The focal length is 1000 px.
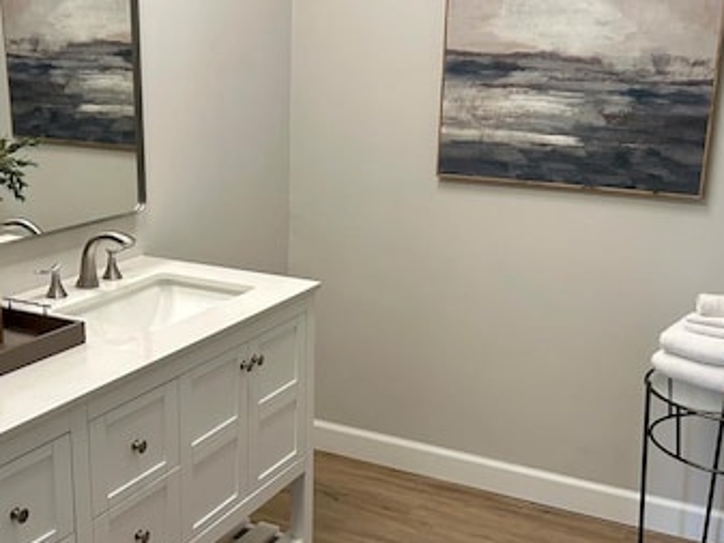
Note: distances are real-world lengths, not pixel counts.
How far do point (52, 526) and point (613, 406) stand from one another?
184 cm

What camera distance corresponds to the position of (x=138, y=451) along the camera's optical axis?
1.92 m

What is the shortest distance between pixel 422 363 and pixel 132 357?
151 centimetres

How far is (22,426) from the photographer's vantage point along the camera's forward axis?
62.5 inches

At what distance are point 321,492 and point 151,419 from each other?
1.37m

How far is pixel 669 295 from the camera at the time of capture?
289 cm

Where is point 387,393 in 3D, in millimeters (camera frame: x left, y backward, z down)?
(-85, -3359, 411)

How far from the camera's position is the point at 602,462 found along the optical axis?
3.09m

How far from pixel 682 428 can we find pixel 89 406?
187 centimetres

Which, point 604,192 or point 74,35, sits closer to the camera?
point 74,35

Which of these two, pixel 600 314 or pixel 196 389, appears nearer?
pixel 196 389

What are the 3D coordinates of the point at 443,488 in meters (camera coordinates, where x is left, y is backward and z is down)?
(-0.27, -3.28, 0.71)

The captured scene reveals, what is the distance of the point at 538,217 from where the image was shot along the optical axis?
2997 millimetres

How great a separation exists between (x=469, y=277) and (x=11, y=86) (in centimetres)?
151

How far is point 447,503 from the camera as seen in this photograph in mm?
3181

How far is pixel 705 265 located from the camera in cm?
282

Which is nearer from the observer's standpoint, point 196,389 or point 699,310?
point 196,389

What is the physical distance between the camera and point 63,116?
7.71 feet

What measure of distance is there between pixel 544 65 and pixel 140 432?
1.60m

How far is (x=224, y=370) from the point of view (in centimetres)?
217

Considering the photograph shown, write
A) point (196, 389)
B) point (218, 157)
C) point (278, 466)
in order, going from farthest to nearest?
point (218, 157), point (278, 466), point (196, 389)

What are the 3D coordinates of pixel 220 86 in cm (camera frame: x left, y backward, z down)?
(41, -291, -54)

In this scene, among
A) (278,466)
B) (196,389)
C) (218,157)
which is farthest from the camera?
(218,157)
